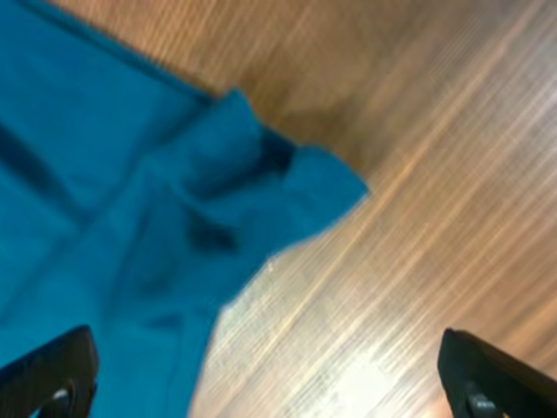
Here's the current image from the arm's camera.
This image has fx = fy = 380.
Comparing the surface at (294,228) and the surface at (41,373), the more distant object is the surface at (294,228).
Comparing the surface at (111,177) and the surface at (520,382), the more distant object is the surface at (111,177).
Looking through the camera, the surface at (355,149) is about 7.6 inches away.
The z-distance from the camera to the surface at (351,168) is 7.8 inches.
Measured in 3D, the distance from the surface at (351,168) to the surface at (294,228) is 1.7 inches.
